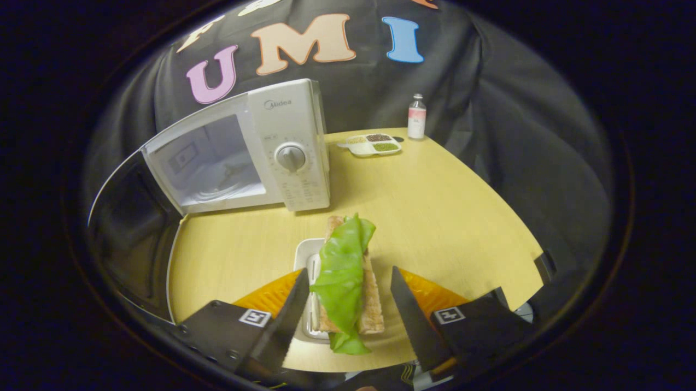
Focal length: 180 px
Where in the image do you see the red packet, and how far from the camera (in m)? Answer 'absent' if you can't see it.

absent

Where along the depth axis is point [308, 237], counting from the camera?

I'd say 0.282 meters.

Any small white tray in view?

Yes

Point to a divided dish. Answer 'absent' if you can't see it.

[373, 145]

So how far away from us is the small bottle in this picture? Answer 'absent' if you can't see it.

It's about 0.492 meters away.

